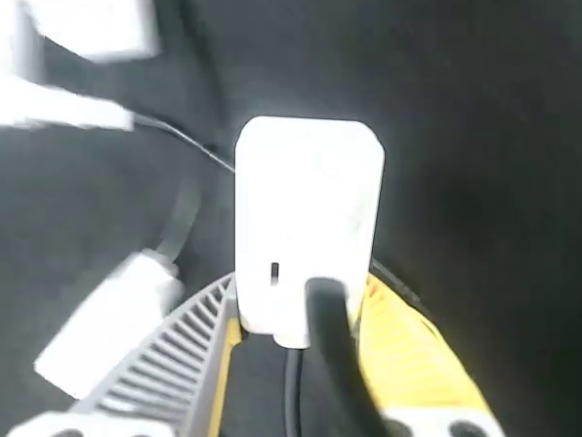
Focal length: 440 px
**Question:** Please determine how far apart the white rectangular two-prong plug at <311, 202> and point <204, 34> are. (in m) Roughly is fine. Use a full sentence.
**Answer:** The straight-line distance between the white rectangular two-prong plug at <311, 202> and point <204, 34> is 0.10m.

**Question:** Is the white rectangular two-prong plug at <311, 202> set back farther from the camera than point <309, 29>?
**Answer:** No.

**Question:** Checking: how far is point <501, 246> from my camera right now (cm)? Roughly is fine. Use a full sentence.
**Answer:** The z-distance from the camera to point <501, 246> is 16cm.

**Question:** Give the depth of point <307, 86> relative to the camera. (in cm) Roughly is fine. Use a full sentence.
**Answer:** In camera coordinates, point <307, 86> has a depth of 16cm.

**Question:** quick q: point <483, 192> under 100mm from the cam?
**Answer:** No.

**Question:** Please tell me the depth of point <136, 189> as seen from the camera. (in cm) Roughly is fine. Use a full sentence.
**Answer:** In this image, the depth of point <136, 189> is roughly 17cm.

